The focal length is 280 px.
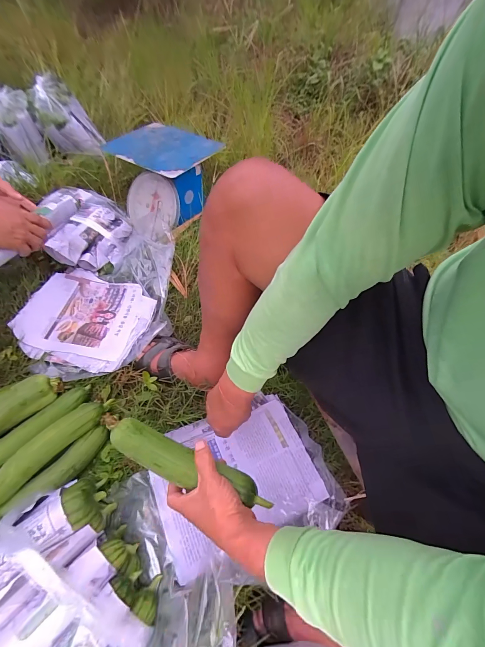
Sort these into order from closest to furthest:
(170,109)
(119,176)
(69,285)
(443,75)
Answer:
(443,75) → (69,285) → (119,176) → (170,109)

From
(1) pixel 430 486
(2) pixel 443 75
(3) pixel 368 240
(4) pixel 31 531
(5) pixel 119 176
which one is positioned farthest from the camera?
(5) pixel 119 176

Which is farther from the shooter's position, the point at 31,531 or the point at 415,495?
the point at 31,531

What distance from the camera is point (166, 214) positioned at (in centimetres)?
86.4

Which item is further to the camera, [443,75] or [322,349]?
[322,349]

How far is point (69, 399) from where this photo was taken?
0.62 m

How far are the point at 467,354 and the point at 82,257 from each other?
88.2 centimetres

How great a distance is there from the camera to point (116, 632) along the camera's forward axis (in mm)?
381

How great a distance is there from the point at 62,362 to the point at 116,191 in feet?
2.18

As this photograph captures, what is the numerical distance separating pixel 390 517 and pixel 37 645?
478mm

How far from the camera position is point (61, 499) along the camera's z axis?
1.407 feet

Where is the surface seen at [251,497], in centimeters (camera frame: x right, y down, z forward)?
(1.3, 24.9, 40.3)

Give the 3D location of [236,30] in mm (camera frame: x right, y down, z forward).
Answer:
(-34, -1798, 1730)

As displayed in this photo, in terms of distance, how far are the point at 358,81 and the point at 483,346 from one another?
64.20 inches

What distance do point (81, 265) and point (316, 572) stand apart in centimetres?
86.5

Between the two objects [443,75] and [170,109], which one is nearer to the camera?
[443,75]

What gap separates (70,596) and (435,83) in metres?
0.62

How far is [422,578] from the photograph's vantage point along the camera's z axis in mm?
223

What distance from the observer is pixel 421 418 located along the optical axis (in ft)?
1.02

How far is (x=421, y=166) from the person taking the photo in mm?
191

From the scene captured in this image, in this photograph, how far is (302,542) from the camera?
0.958ft

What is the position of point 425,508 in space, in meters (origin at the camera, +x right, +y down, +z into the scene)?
(0.182, 0.185, 0.282)

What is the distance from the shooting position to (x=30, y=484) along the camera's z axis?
0.50 meters
